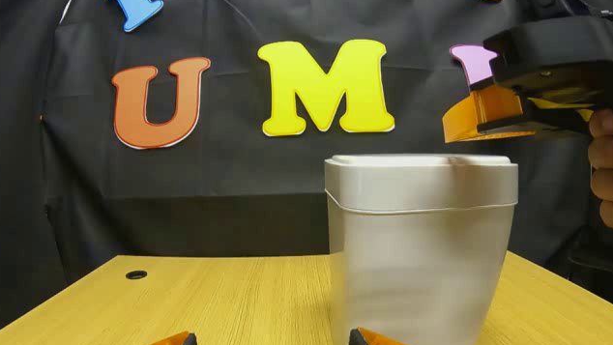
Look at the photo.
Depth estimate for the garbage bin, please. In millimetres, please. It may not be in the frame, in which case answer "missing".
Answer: 246
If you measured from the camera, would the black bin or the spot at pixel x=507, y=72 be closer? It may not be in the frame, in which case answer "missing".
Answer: missing
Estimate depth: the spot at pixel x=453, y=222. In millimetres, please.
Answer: 243
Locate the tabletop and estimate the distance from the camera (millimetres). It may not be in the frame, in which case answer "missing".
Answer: x=220, y=319, 407 mm
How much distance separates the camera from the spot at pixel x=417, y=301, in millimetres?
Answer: 249
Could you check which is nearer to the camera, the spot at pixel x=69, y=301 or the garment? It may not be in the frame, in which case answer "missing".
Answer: missing
